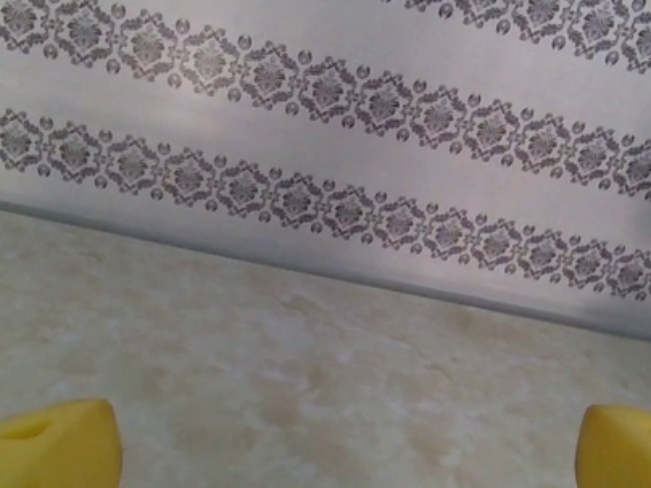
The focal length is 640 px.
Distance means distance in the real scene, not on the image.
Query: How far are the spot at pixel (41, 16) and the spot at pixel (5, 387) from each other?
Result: approx. 0.335 metres
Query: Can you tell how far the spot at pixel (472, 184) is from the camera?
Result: approx. 0.693 metres
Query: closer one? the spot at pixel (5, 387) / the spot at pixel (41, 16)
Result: the spot at pixel (5, 387)
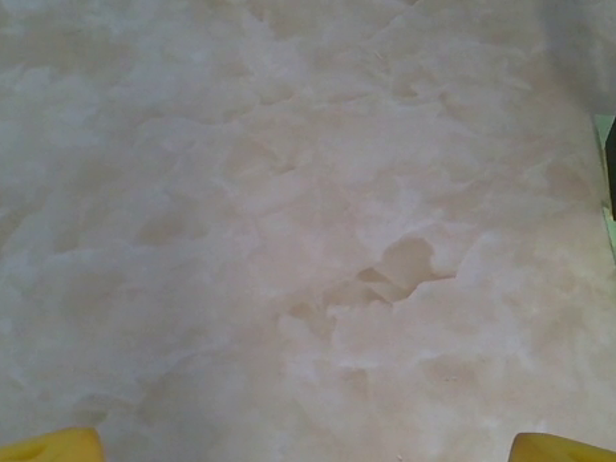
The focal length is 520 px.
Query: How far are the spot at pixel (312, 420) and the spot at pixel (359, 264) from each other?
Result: approx. 0.074 metres
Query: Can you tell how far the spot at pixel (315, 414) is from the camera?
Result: approx. 0.209 metres
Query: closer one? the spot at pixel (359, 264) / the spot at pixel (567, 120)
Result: the spot at pixel (359, 264)
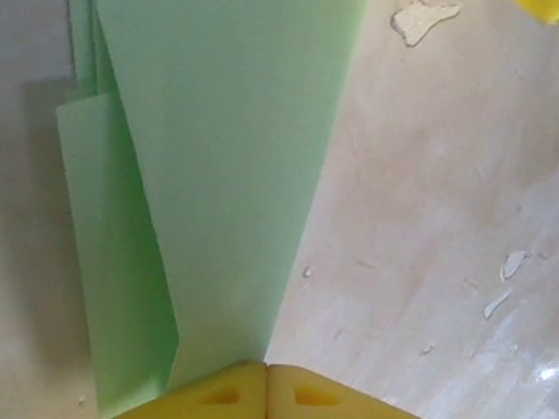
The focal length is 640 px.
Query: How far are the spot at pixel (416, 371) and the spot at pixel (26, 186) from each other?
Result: approx. 0.096 metres
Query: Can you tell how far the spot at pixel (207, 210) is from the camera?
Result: approx. 0.083 metres
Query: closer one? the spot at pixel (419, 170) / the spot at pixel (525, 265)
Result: the spot at pixel (419, 170)
